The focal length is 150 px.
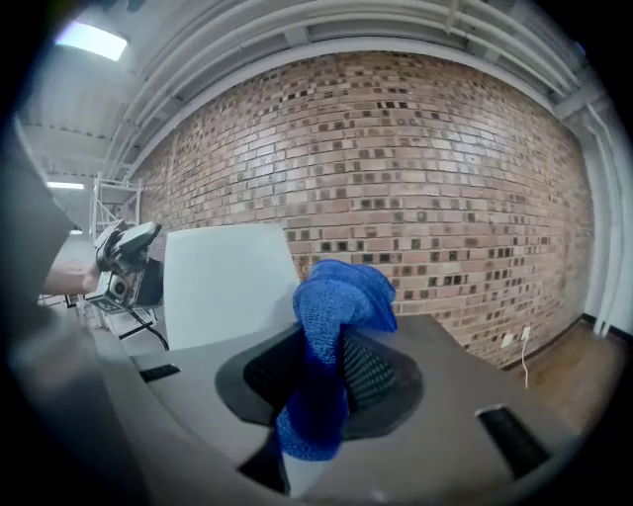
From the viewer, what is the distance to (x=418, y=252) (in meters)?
0.596

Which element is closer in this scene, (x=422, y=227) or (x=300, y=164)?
(x=422, y=227)

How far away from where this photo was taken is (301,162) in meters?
0.681

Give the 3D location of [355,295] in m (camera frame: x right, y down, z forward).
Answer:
(0.028, 0.033, 0.104)

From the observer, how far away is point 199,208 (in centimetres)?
87.8

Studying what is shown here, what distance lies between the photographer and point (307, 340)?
0.095 metres

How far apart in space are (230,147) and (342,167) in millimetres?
749

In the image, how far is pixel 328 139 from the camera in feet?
2.089

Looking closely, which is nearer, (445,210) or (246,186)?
(445,210)

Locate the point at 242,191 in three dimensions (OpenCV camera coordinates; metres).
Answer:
(-0.430, -0.341, 0.776)

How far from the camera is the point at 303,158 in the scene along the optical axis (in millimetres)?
677

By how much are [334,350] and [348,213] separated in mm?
624

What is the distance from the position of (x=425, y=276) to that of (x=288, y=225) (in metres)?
0.706

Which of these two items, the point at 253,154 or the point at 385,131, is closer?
the point at 385,131

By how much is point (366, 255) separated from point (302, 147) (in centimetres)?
62.6

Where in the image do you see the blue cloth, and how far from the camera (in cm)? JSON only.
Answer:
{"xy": [336, 297], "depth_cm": 10.0}

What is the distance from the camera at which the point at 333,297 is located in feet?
0.329

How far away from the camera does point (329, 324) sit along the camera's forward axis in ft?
0.311
